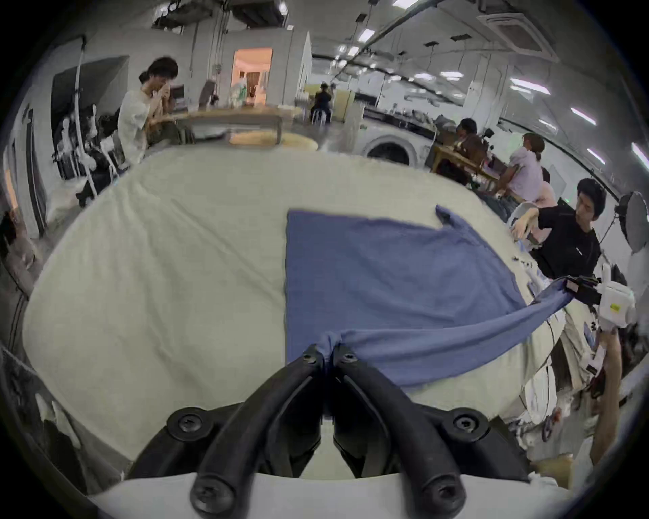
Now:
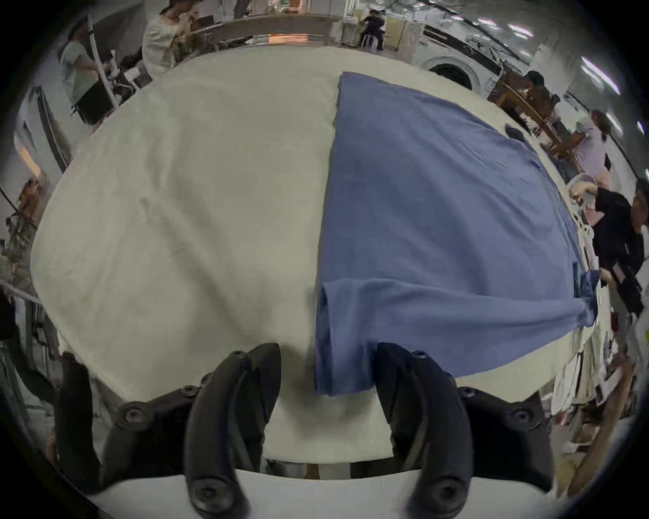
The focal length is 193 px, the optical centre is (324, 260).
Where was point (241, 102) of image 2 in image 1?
[212, 260]
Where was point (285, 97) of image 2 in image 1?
[245, 257]
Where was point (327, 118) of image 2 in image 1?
[278, 282]
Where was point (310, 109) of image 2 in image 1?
[265, 273]
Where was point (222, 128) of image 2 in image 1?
[204, 295]
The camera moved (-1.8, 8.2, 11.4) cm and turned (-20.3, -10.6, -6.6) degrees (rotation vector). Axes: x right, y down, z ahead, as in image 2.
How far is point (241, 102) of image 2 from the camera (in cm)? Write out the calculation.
Same point in image 1: (212, 260)
Lens distortion: too large to triangulate
Depth by eye ~ 17.8 cm
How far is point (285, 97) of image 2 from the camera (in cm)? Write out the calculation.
Same point in image 1: (245, 257)
Lens distortion: too large to triangulate
Depth by eye ~ 18.6 cm
